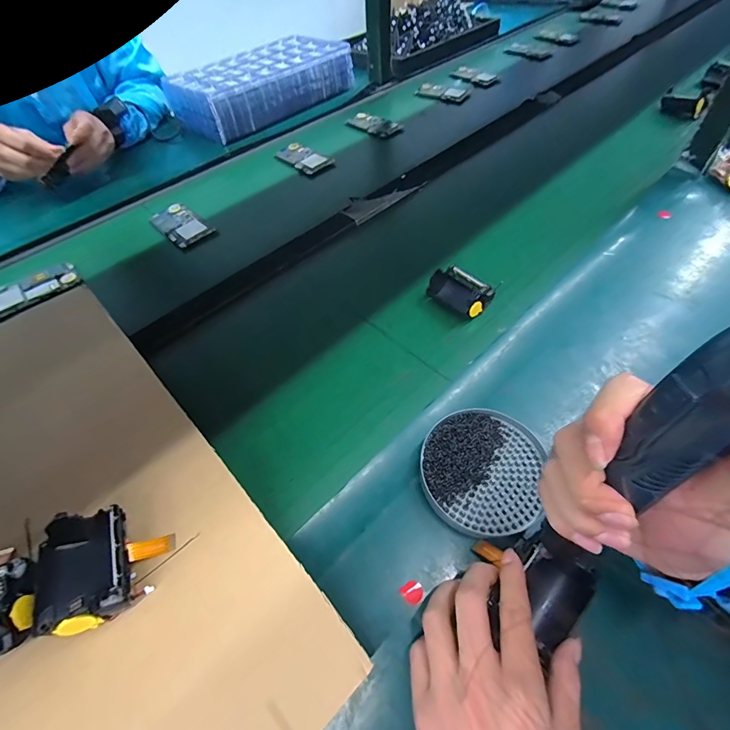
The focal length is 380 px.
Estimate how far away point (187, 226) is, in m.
0.631
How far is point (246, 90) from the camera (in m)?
0.845
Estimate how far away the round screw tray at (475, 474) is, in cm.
35.1
